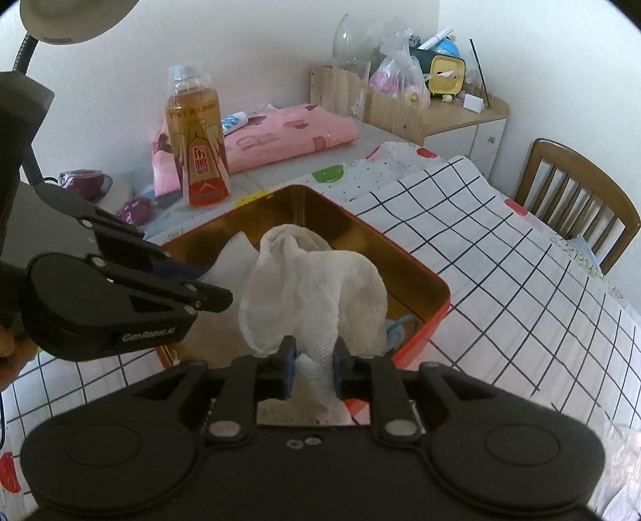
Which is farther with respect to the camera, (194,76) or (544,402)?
(194,76)

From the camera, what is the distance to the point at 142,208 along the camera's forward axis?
0.335m

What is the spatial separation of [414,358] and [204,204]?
0.309m

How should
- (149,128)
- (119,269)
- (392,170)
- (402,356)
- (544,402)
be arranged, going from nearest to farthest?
(119,269)
(402,356)
(544,402)
(392,170)
(149,128)

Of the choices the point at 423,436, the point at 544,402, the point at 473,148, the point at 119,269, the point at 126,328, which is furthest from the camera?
the point at 473,148

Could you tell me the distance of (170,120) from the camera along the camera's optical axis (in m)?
0.282

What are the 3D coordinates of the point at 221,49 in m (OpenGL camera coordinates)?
(-0.195, 0.473, -0.482)

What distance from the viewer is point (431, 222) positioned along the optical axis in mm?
344

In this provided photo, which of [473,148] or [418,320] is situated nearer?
[418,320]

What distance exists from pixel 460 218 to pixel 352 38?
0.502 meters

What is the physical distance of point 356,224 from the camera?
0.249m

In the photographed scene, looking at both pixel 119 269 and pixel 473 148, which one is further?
pixel 473 148

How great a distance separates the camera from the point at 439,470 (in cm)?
4.2

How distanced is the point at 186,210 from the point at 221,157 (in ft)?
0.284

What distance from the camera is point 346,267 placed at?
156 millimetres

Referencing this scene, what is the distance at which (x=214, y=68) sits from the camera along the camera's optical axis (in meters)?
0.506

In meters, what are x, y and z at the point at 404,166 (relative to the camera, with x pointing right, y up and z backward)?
(0.143, 0.167, -0.438)

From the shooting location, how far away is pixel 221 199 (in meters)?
0.369

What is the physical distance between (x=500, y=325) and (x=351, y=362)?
0.731 ft

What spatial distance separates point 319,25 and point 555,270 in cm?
73.5

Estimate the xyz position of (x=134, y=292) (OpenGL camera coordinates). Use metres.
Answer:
(-0.077, -0.009, -0.113)

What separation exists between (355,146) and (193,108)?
296mm

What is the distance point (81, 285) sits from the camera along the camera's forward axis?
9.1 cm
